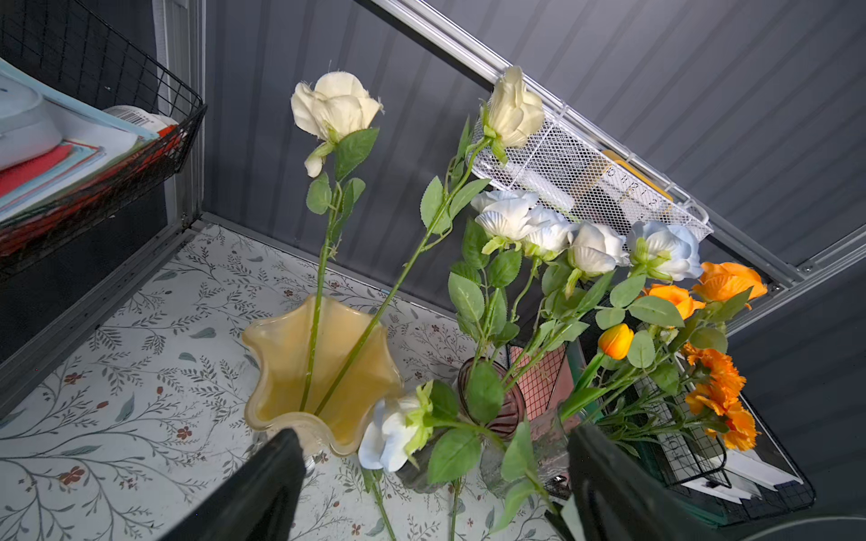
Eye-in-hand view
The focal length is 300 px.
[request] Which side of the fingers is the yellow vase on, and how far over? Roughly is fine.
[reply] 14 centimeters left
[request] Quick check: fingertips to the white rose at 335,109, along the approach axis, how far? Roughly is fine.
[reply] ~24 centimeters
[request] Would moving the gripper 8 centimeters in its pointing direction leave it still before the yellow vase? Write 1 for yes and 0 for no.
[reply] 1
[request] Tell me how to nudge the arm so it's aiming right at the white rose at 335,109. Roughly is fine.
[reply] 9 centimeters left; 9 centimeters up
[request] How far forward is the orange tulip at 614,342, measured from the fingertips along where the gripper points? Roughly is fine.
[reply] ~25 centimeters
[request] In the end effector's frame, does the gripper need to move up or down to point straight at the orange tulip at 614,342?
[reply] down
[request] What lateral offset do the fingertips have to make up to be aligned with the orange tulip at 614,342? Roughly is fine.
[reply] 24 centimeters right
